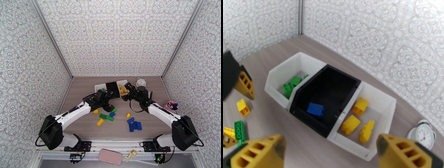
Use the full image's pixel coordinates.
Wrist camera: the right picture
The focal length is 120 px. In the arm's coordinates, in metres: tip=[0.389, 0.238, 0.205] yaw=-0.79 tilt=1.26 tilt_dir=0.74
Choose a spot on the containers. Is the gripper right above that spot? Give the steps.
Containers: pixel (340, 76)
Spot straight below the gripper: (325, 163)
Gap right in the picture ≈ 0.037 m
Gap up in the picture ≈ 0.238 m
Picture right, in the arm's axes = (cos(yaw), sin(yaw)) = (cos(-0.79), sin(-0.79)) = (0.704, -0.710)
Picture up, in the arm's axes = (-sin(yaw), cos(yaw)) = (0.710, 0.704)
Move = gap right × picture right + gap up × picture up = 0.037 × (0.704, -0.710) + 0.238 × (0.710, 0.704) = (0.195, 0.141) m
Goal = tip + move = (0.389, 0.238) + (0.195, 0.141) = (0.584, 0.379) m
Length of the move = √(0.195² + 0.141²) = 0.241 m
Lined up (within 0.02 m)? 0.241 ≥ 0.02, so no
